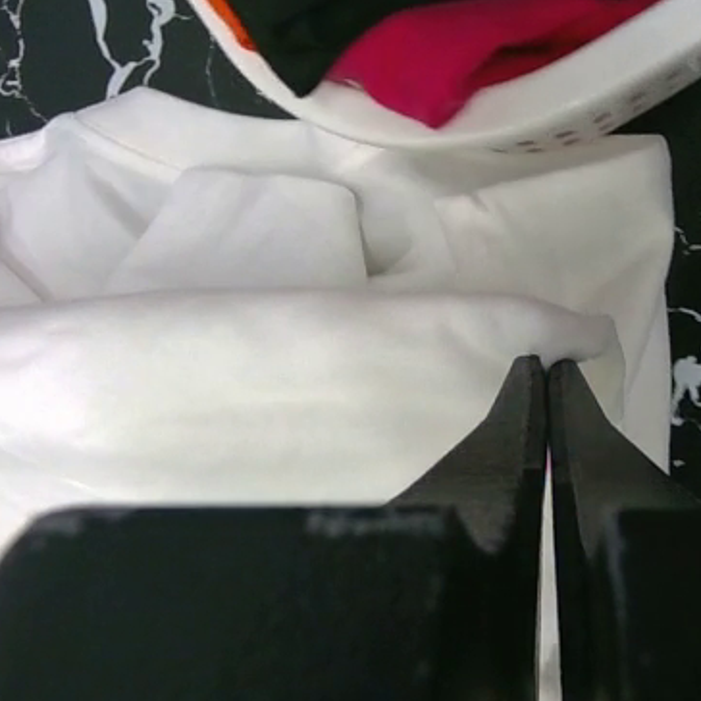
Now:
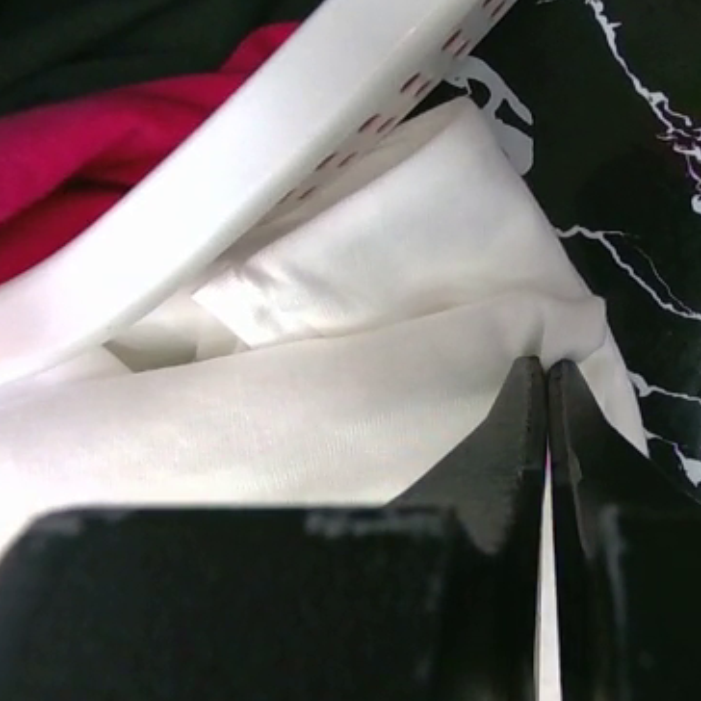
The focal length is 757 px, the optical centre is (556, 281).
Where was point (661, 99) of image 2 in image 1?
out of view
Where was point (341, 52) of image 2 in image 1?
out of view
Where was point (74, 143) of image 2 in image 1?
[561, 14]
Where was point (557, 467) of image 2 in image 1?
on the gripper
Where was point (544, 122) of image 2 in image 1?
out of view
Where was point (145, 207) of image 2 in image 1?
[608, 49]
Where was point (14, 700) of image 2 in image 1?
on the gripper
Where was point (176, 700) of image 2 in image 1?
on the gripper
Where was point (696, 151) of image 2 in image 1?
out of view
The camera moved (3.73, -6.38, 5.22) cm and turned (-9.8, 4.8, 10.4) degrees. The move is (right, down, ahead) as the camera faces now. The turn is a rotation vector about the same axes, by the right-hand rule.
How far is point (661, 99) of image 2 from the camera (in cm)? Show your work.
Same point in image 1: out of view, so can't triangulate
Depth by eye: about 16.8 cm
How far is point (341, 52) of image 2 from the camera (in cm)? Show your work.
Same point in image 1: out of view, so can't triangulate
Depth by eye: about 8.7 cm
